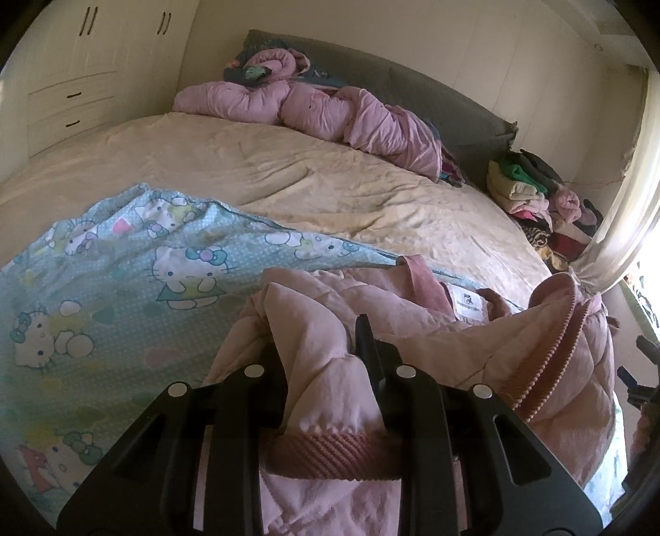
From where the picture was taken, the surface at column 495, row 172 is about 142.5 cm away.
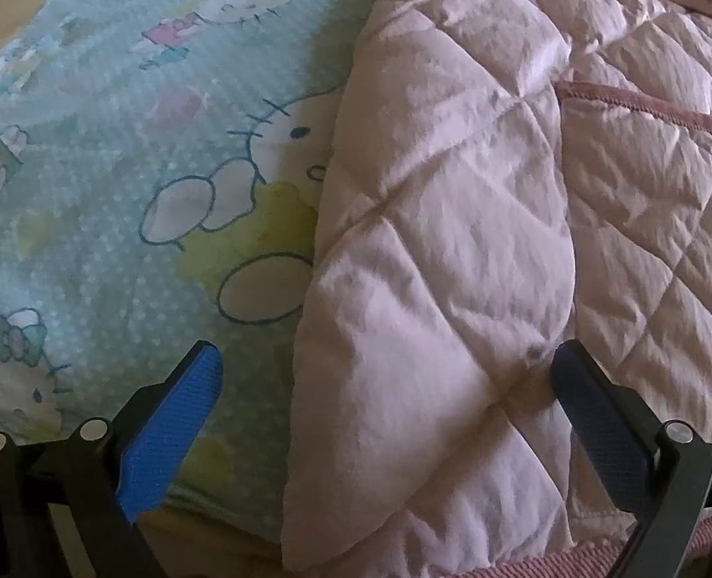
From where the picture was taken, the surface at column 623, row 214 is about 11.9 cm away.
